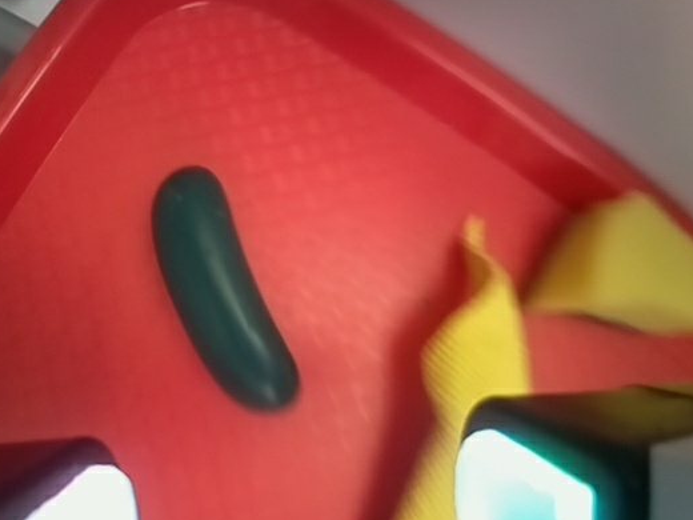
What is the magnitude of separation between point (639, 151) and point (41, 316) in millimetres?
187

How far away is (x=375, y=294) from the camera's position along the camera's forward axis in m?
0.14

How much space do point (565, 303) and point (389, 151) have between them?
71 mm

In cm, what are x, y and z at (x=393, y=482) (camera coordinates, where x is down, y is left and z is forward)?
(6.8, -1.5, 13.3)

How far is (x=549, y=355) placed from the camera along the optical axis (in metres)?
0.15

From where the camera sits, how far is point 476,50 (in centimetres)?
13.7

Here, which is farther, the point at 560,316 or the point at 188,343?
the point at 560,316

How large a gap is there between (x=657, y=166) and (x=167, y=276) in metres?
0.15

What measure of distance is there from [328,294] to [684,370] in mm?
139

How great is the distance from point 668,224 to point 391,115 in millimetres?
94

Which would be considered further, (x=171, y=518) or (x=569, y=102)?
(x=569, y=102)

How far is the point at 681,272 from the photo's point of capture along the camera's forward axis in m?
0.14

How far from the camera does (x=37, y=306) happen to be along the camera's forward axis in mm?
115

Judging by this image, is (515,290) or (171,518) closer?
(171,518)

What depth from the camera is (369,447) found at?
13.2 cm

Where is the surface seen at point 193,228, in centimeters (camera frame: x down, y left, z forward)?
(-0.9, 4.1, 11.5)

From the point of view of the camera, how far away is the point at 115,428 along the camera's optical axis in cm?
11.5

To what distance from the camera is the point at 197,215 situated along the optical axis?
11.6cm

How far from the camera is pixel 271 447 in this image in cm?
12.5

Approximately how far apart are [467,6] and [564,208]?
7.3 centimetres

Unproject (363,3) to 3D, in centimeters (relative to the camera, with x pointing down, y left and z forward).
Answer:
(-7.6, -0.5, 13.2)
